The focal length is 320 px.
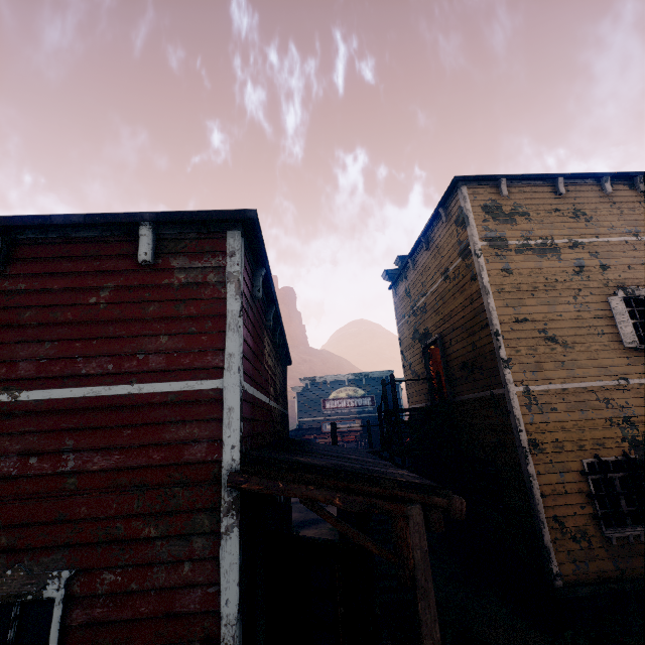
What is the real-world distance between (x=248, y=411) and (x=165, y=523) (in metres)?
1.43

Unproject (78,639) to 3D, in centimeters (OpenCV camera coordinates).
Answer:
(-221, 286, 291)

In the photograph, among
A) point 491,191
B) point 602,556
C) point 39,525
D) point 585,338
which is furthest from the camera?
point 491,191

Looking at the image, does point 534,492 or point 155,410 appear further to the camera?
point 534,492

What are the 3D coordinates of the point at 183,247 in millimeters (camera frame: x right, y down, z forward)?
(-1777, -963, 4137)

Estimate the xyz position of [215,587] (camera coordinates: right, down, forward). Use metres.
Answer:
(-1.03, 2.53, 3.08)

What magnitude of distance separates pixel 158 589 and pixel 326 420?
28025 millimetres

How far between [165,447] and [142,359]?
103cm

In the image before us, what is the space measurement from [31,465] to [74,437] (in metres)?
0.45

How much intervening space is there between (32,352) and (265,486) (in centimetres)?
304

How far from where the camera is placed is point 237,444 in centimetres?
345

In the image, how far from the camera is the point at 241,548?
3266 mm

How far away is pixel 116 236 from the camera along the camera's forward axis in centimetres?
414

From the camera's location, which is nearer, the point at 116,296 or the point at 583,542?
the point at 116,296

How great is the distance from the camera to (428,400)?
12914 millimetres

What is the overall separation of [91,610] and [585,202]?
13.5 meters

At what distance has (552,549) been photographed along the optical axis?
22.3 ft

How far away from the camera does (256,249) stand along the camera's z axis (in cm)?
485

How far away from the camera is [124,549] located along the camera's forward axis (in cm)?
313

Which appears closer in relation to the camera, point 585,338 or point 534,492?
point 534,492

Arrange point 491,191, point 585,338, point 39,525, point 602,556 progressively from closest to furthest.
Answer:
point 39,525 → point 602,556 → point 585,338 → point 491,191

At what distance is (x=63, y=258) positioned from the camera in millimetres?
4031

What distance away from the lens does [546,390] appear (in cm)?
784
